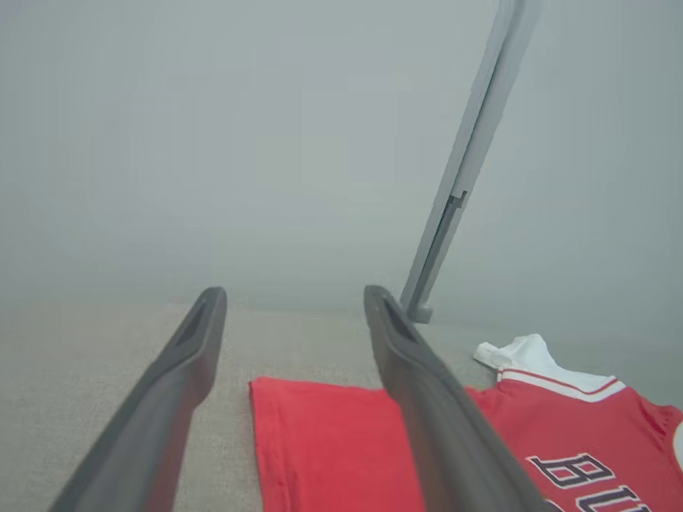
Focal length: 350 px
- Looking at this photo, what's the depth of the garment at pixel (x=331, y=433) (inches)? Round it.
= 10
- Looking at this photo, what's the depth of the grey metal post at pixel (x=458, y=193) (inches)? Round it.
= 29
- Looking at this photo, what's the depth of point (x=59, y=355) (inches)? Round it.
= 11
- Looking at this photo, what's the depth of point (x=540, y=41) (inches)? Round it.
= 25
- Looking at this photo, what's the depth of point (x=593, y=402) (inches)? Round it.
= 15
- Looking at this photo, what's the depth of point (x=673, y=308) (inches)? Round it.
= 39
